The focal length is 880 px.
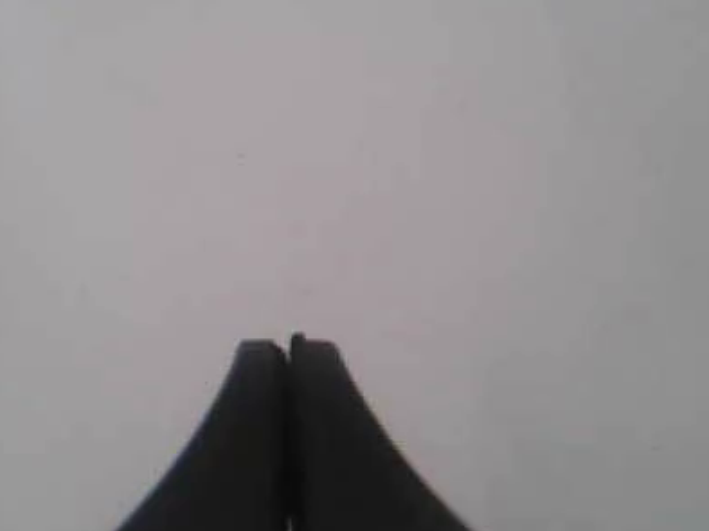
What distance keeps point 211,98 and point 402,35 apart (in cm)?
8.5

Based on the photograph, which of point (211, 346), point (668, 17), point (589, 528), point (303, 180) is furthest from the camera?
point (668, 17)

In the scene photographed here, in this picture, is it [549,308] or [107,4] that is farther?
[107,4]

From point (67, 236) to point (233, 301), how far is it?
66 mm

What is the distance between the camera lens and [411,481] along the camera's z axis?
0.283 feet

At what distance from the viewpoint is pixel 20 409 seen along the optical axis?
0.828ft

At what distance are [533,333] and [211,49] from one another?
0.18 m

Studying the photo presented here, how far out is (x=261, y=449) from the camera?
89mm

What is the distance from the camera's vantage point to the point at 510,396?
0.25 metres

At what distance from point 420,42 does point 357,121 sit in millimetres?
54

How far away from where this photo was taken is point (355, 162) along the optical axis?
12.39 inches

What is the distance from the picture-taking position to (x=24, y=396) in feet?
0.84

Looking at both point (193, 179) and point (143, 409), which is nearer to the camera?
point (143, 409)

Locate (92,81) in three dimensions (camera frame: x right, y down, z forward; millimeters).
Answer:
(-107, -75, 349)

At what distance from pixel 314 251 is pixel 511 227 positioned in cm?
6.5

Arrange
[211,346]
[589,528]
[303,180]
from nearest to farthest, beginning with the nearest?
[589,528]
[211,346]
[303,180]

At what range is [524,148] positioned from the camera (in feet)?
1.04

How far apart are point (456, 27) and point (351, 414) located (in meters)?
0.29

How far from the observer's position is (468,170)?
1.021 ft

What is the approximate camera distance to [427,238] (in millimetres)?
291

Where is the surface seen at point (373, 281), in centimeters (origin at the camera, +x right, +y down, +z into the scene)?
(0.6, 0.5, 28.0)

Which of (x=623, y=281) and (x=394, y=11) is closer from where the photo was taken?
(x=623, y=281)

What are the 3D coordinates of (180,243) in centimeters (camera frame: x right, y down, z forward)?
(-5.8, -0.7, 29.2)
